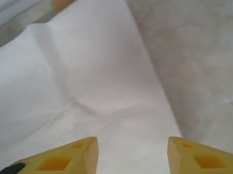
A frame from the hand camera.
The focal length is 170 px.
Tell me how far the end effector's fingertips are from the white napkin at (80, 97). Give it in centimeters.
8.5
